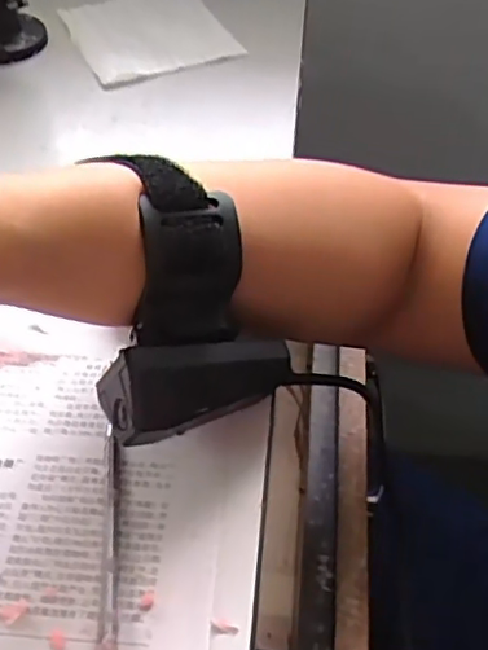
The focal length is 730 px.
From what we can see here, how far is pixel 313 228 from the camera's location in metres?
0.30

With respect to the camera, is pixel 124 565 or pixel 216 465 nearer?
pixel 124 565

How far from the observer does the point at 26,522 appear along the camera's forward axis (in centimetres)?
27.3

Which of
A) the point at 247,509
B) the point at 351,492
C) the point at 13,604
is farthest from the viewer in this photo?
the point at 351,492

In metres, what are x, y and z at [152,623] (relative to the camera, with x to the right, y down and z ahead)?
(-0.031, 0.101, 0.249)

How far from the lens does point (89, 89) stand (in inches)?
19.11

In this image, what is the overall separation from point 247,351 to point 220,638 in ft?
0.33

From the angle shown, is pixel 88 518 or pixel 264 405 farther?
pixel 264 405

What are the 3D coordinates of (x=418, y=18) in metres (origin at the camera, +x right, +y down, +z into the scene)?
(0.194, -0.340, 0.805)

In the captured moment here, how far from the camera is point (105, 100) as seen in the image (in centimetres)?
47.6

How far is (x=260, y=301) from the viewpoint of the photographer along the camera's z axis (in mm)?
298

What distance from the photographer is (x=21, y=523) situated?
0.27 meters

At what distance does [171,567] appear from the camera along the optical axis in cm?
26.1

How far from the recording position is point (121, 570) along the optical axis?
0.855 ft

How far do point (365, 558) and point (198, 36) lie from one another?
0.38 meters

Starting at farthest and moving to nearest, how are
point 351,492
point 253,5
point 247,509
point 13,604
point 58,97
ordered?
point 253,5 → point 58,97 → point 351,492 → point 247,509 → point 13,604

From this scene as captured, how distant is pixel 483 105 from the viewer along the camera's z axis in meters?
0.85

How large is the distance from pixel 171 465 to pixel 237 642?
7.2 cm

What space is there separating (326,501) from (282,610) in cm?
8.1

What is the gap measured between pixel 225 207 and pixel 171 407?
0.245 feet

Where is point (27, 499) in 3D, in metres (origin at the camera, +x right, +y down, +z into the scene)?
(-0.083, 0.066, 0.279)

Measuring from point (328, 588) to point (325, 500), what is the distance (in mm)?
51
